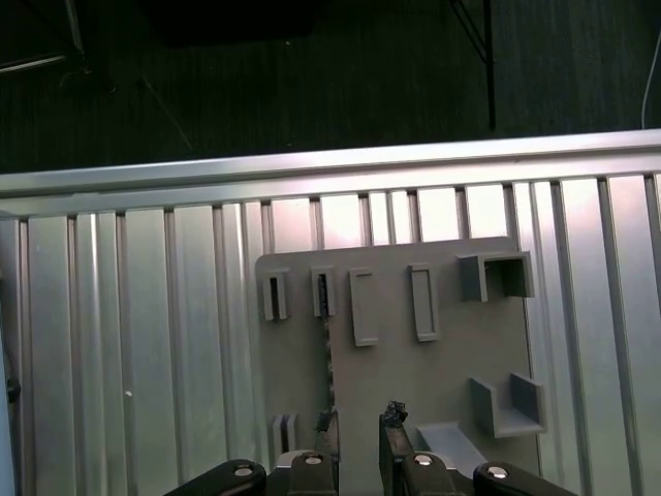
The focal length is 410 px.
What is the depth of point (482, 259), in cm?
28.6
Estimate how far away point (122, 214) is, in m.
0.336
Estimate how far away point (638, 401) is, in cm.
32.6
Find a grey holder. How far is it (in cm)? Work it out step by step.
Position in the image: (514, 419)
Opposite edges: (472, 410), (544, 401)
Size in pixels = sqrt((544 - 472)^2 + (410 - 401)^2) = 73 px
Actual size ≈ 5.2 cm
Distance = focal length * actual size / size in pixels = 410 * 5.2 / 73 = 29.2 cm
